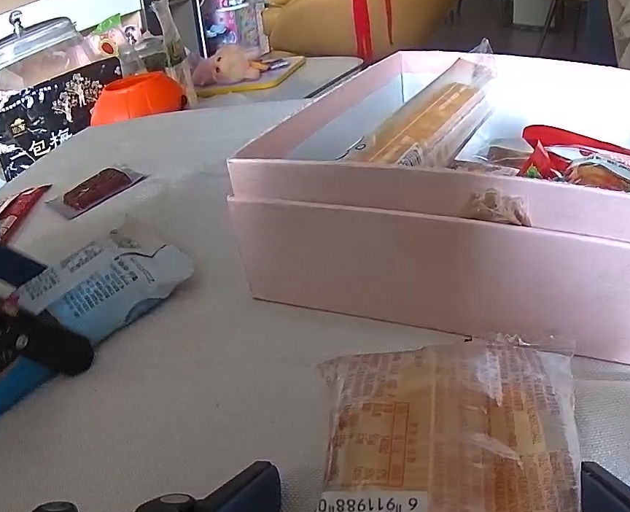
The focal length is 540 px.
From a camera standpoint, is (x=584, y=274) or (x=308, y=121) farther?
(x=308, y=121)

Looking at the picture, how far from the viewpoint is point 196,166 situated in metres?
0.402

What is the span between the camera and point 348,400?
13.1cm

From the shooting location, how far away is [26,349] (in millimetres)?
193

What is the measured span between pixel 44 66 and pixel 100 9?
1608 mm

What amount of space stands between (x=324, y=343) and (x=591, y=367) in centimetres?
10.1

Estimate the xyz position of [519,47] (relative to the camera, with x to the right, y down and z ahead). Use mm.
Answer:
(1163, -1308, 2962)

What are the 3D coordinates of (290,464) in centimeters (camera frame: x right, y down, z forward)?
(-0.9, 6.5, 16.3)

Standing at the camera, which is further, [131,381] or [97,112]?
[97,112]

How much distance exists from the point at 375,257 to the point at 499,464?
104 millimetres

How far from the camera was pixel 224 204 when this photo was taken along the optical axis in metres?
0.333

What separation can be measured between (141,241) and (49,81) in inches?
26.39

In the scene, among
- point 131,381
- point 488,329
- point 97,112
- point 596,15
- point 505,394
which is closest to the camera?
point 505,394

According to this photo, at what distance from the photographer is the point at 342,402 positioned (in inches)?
5.18

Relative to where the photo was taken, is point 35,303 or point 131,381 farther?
point 35,303

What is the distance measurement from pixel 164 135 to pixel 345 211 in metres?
0.344

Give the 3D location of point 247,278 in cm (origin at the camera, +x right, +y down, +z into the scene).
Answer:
(-3.0, 0.9, 23.7)

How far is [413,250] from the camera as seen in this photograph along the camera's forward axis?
0.189 meters

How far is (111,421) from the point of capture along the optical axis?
19.3cm

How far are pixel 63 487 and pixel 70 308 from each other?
0.090m

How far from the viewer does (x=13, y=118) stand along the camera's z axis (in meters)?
0.769

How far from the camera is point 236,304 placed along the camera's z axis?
242mm

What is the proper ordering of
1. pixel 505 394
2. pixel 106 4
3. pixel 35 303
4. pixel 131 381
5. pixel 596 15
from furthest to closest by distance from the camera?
1. pixel 106 4
2. pixel 596 15
3. pixel 35 303
4. pixel 131 381
5. pixel 505 394
